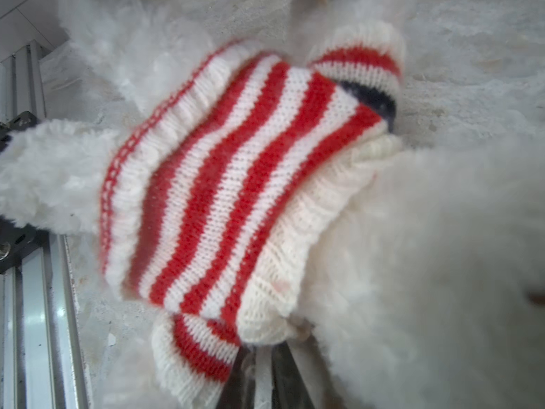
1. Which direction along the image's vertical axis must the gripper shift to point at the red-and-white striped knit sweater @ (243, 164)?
up
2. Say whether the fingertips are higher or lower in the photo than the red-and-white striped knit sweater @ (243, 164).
lower
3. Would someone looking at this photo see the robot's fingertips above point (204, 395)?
yes
